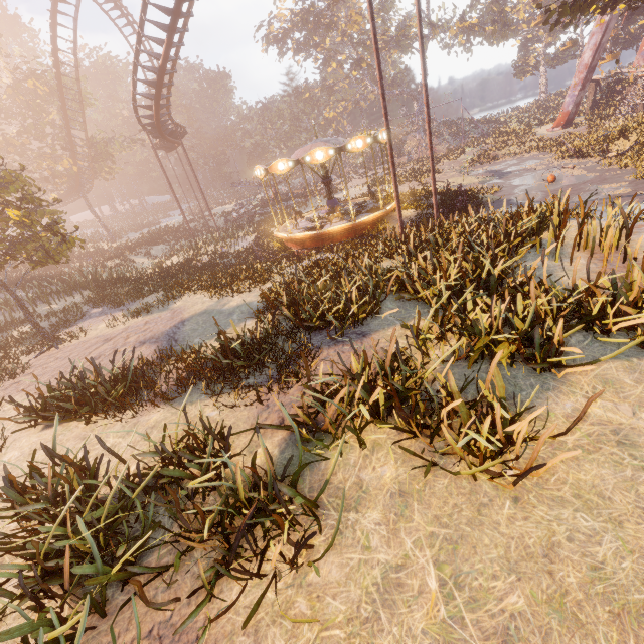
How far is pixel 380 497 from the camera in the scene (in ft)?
13.2

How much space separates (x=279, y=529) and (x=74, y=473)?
321cm

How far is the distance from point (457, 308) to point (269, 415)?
410 centimetres

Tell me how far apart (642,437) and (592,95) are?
47.6 metres

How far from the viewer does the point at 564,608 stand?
278 centimetres

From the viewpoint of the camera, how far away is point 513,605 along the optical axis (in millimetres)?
2875

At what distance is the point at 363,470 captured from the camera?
4.41 meters

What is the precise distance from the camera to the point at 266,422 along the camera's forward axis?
573 centimetres

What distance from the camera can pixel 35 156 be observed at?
34.7 metres

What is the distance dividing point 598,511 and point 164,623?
4690mm

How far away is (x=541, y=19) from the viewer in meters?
38.5

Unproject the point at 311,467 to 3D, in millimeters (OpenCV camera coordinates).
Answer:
(-153, 2108, 4668)

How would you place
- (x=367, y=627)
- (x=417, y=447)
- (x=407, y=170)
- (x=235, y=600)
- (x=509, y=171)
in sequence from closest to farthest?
(x=367, y=627), (x=235, y=600), (x=417, y=447), (x=509, y=171), (x=407, y=170)

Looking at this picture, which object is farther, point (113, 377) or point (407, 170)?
point (407, 170)

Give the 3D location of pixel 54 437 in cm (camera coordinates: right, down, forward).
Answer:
(-467, 201, 563)

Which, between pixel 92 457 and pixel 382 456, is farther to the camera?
pixel 92 457

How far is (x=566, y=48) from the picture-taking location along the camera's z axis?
37062 mm

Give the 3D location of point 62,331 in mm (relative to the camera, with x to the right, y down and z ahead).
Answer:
(-10775, 398, 13391)

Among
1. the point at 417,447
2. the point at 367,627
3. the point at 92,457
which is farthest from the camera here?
the point at 92,457

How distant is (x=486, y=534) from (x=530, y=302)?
13.7ft

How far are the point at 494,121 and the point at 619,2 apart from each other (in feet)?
135

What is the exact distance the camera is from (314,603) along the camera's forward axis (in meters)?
3.26

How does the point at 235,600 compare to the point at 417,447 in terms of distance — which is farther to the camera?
the point at 417,447
